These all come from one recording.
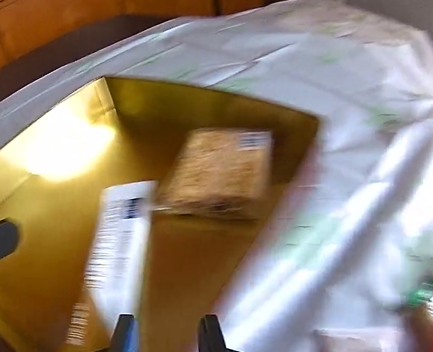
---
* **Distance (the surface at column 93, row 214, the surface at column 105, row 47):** 497 mm
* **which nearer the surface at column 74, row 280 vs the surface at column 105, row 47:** The surface at column 74, row 280
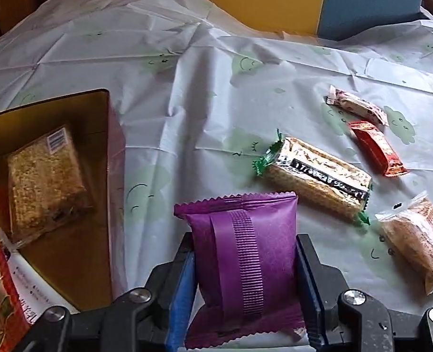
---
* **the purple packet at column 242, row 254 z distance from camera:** 96 mm
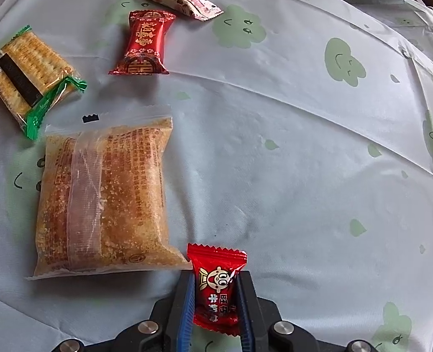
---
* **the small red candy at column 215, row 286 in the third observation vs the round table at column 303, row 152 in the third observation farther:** The round table
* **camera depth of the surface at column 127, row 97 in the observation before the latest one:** 316 mm
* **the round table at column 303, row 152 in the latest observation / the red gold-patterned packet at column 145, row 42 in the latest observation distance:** 124 mm
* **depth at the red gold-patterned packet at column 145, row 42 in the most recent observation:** 150 mm
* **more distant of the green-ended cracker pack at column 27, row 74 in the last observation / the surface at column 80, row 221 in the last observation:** The green-ended cracker pack at column 27, row 74 in the last observation
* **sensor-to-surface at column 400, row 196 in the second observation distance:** 250 mm
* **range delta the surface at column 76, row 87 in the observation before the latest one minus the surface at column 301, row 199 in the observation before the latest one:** 92 mm
